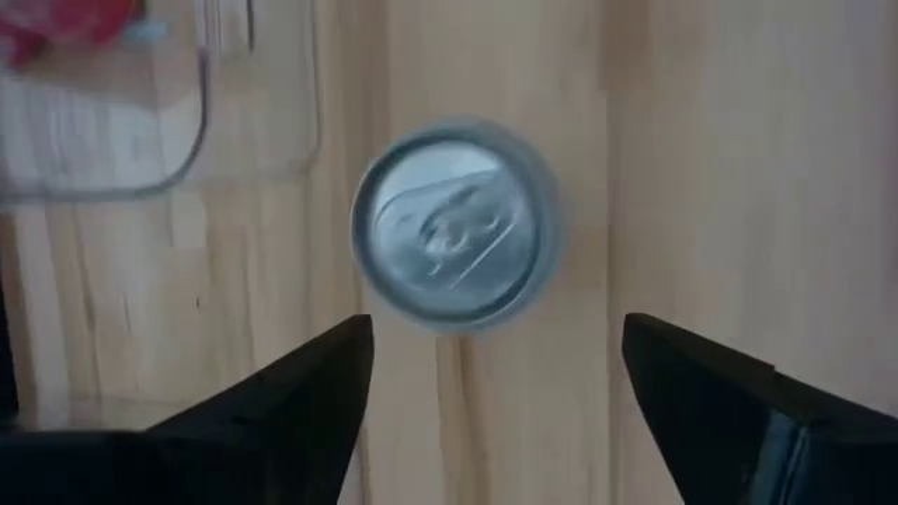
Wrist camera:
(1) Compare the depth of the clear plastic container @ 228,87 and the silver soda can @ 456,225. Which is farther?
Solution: clear plastic container
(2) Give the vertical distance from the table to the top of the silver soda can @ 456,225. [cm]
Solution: 12.2
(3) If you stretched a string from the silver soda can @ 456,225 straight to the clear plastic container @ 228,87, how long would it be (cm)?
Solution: 20.9
